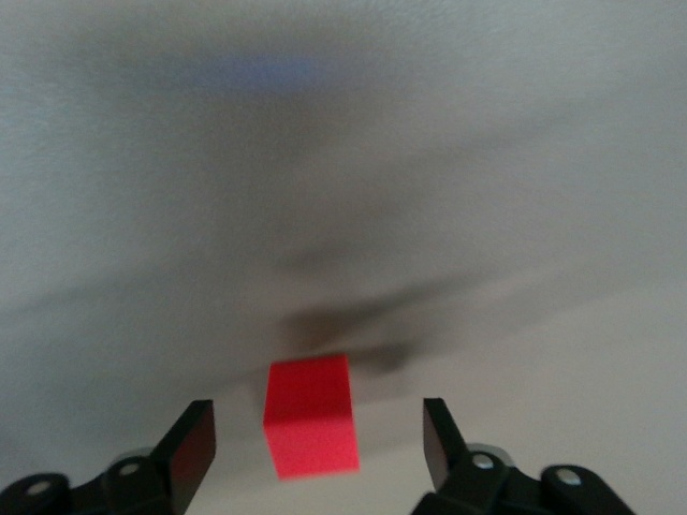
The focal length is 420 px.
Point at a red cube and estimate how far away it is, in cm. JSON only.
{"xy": [308, 426], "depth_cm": 15.9}
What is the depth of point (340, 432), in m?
0.161
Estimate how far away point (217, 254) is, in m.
0.155
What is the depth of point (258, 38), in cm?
12.1
